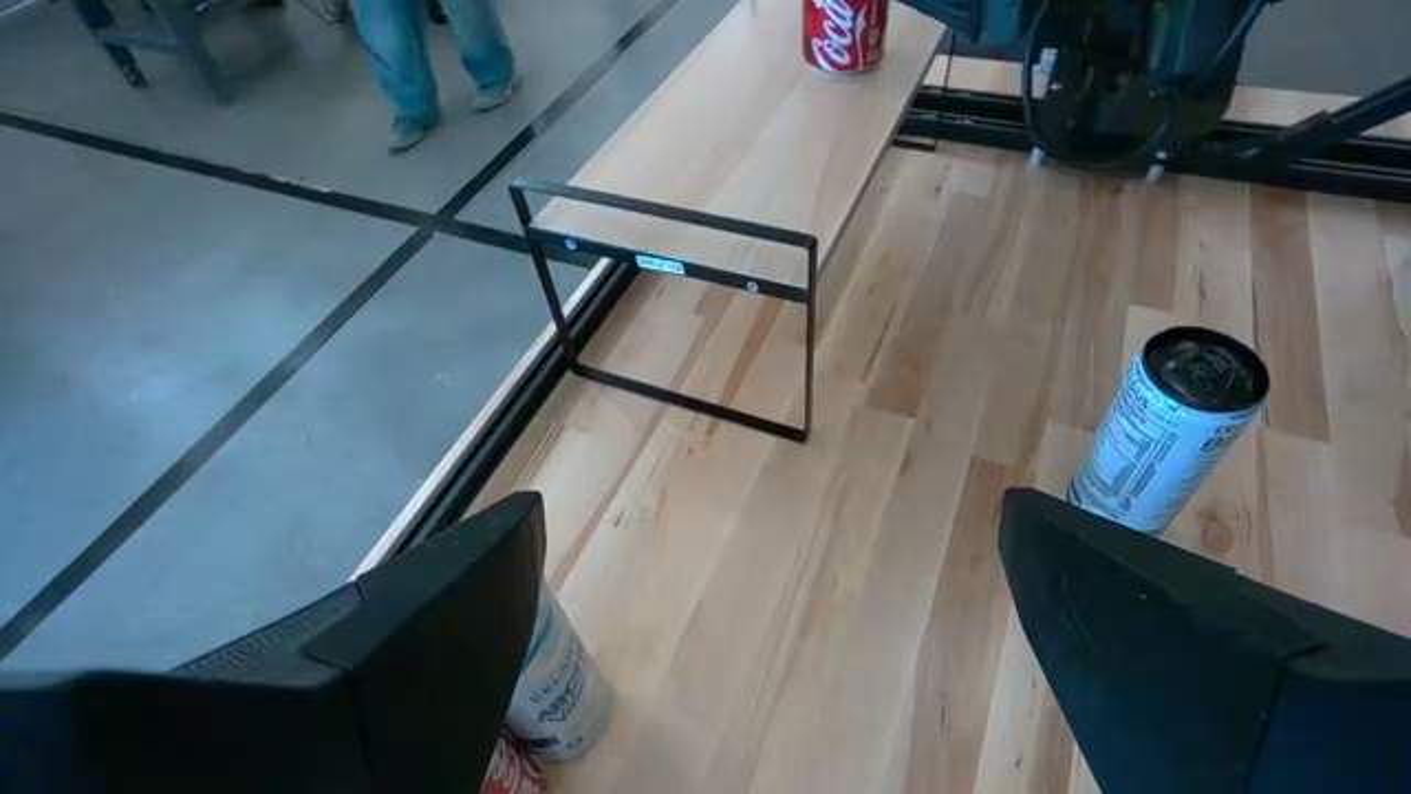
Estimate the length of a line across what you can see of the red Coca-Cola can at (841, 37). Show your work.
Physical span ≈ 6.1 cm
Edges: (805, 37), (885, 37)
Apparent span = 885 − 805 = 80 px
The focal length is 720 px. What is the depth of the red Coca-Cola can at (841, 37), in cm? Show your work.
Depth = focal length × physical span / apparent span = 720 × 6.1 / 80 = 54.9 cm
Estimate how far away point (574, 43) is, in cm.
291.3
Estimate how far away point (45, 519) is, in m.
1.58
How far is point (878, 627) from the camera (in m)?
0.43
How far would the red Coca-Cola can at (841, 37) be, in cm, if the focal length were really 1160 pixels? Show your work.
Depth = focal length × physical span / apparent span = 1160 × 6.1 / 80 = 88.5 cm
